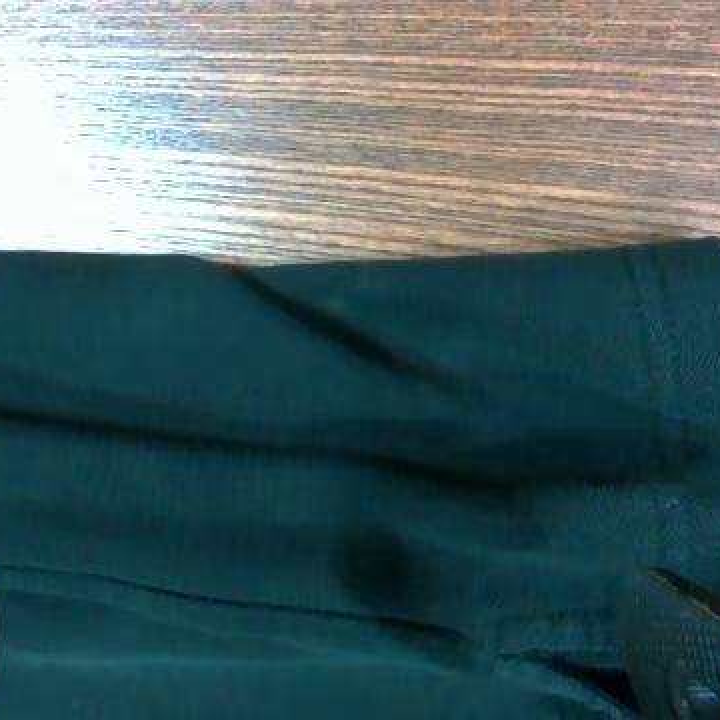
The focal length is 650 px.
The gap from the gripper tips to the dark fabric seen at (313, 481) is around 3 in.
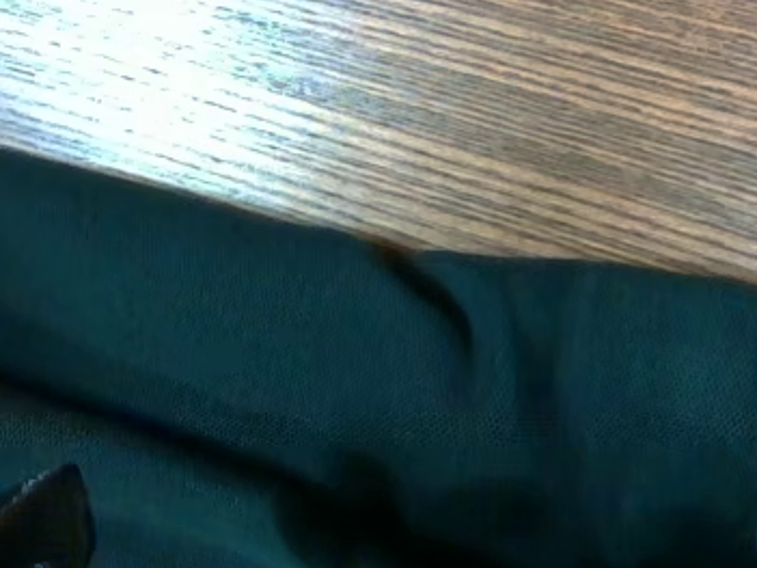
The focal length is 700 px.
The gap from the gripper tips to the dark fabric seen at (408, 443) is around 2 in.
